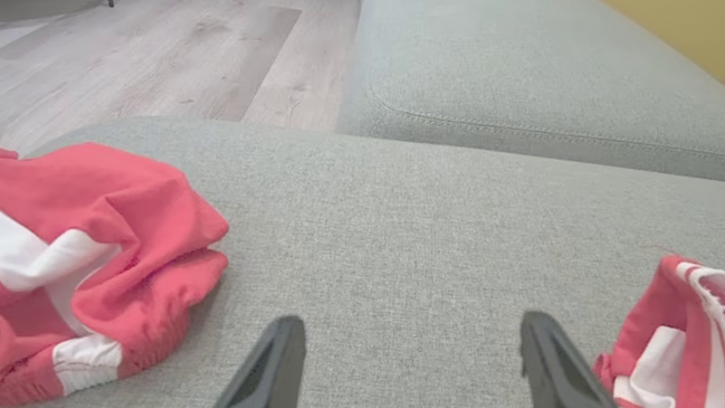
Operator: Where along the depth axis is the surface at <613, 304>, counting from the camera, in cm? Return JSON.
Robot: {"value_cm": 26}
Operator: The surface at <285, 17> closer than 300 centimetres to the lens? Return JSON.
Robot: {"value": true}
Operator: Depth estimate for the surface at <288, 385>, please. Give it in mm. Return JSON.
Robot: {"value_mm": 88}
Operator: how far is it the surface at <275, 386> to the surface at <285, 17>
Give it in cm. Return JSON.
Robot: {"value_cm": 233}
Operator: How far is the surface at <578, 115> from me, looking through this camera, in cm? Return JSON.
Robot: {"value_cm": 61}
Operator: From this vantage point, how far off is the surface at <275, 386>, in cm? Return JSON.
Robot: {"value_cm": 8}
